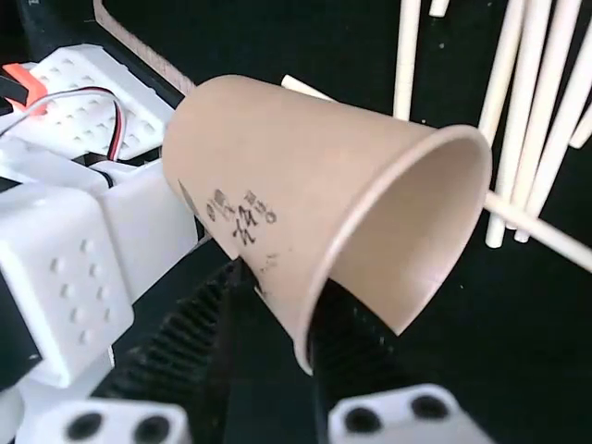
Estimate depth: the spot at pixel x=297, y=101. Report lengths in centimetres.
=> approximately 13 cm
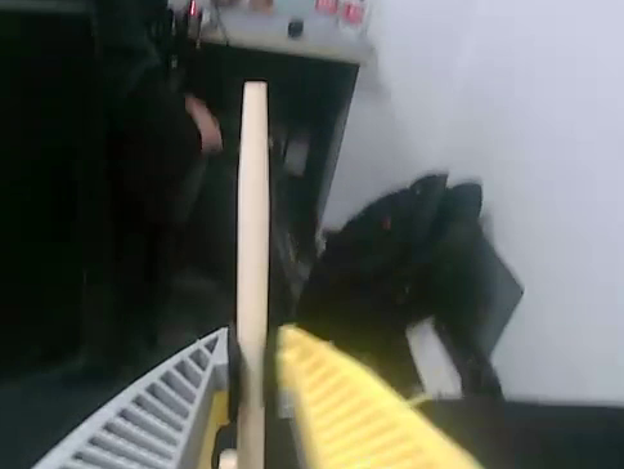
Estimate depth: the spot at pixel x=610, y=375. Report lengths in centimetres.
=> approximately 87 cm
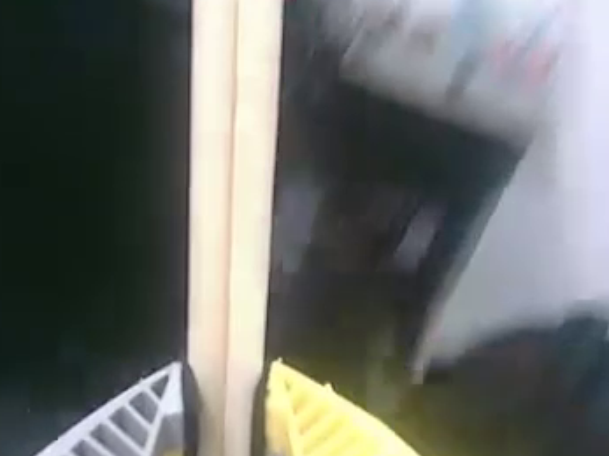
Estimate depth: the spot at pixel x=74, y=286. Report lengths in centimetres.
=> approximately 63 cm
